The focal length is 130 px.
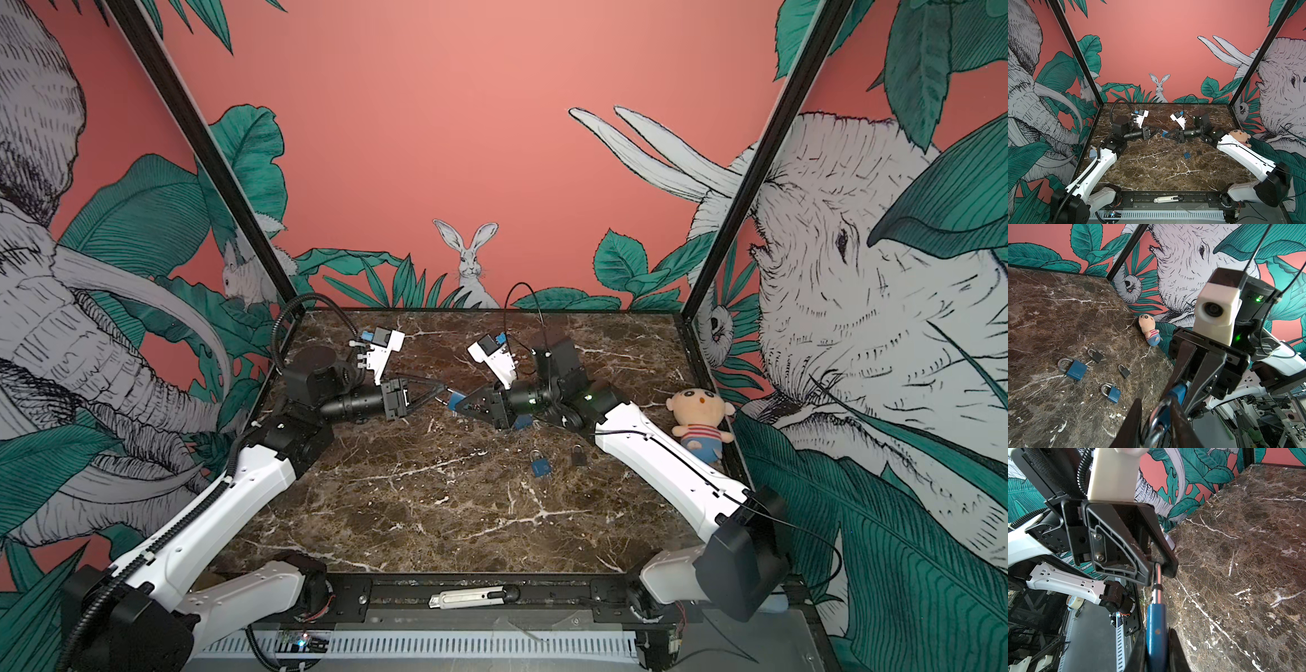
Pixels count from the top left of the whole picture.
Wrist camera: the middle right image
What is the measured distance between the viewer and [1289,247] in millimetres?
506

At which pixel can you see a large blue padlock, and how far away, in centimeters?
[1075,370], 34.3 centimeters

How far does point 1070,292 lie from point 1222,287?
0.57 m

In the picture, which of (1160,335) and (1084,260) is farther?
(1160,335)

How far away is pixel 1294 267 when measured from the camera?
1.704 ft

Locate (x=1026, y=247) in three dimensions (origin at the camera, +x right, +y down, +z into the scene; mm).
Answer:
(-439, -278, 403)

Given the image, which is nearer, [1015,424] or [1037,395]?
[1015,424]

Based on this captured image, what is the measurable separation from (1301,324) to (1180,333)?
724 mm

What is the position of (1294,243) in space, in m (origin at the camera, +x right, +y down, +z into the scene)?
(0.545, -0.342, 0.497)

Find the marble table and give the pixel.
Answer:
[1027, 311]

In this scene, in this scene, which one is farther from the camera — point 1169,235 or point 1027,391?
point 1169,235

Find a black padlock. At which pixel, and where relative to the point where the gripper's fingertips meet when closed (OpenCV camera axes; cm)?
(1096, 357), offset (-19.9, 1.7, 31.9)

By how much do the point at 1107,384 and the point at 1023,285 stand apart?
1.269ft

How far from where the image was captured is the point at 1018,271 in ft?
1.25

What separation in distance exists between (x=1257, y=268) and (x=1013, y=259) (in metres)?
0.94

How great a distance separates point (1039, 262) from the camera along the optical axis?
463mm

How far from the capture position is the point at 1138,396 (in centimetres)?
46.9

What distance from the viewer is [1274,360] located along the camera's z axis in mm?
295

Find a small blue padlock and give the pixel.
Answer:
(1113, 394)

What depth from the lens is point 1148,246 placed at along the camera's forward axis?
696mm

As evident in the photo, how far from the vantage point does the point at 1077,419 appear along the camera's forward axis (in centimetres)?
30.4
